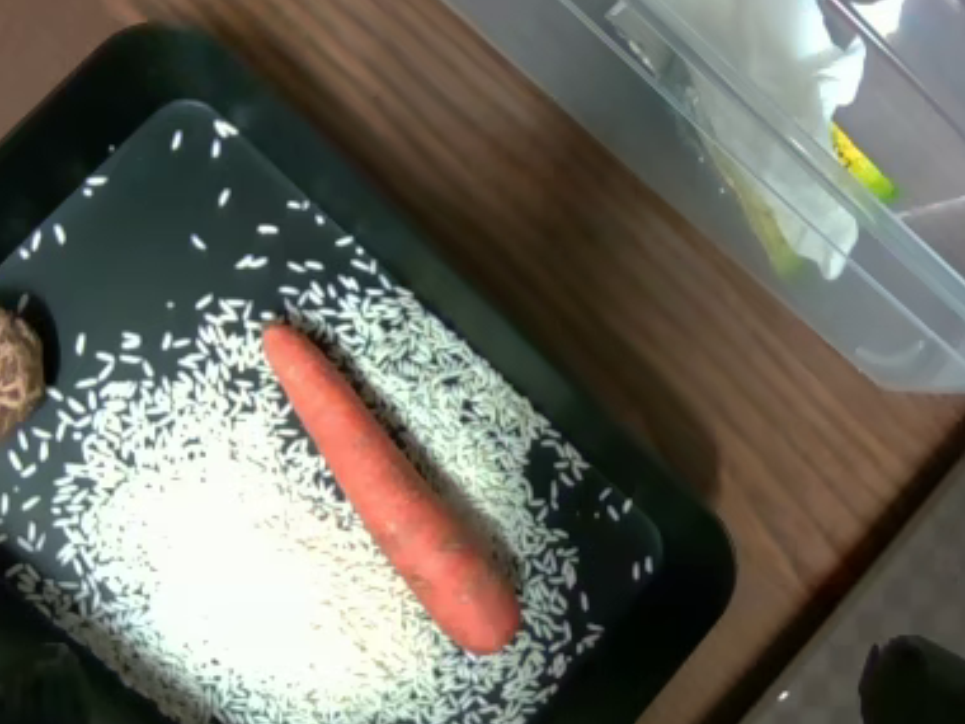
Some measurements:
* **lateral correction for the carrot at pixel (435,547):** left
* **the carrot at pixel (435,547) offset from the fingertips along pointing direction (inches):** 6.1
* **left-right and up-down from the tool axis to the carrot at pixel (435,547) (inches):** 0.5 left, 3.8 down
